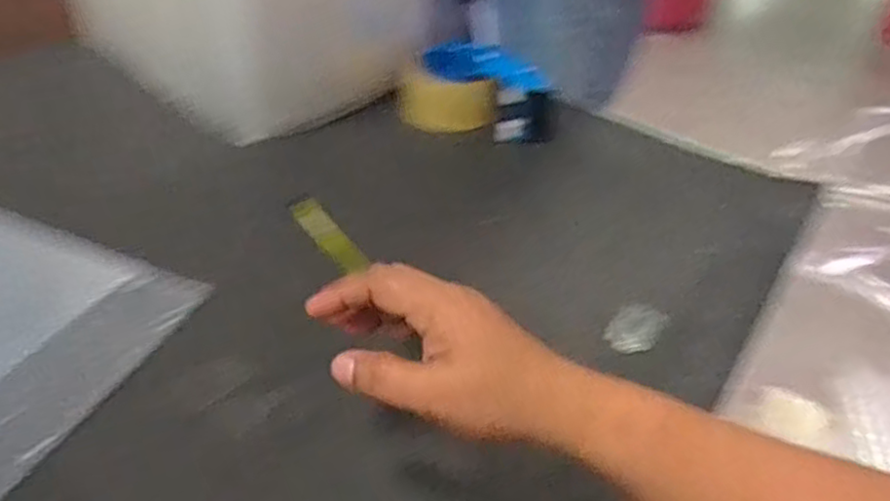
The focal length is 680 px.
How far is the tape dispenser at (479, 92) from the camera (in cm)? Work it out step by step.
Endpoints: (401, 80), (548, 102)
True size ≈ 15.9 cm
Size in pixels = sqrt((548 - 401)^2 + (102 - 80)^2) = 149 px
Distance from the camera = focal length * true size / size in pixels = 680 * 15.9 / 149 = 72.6 cm
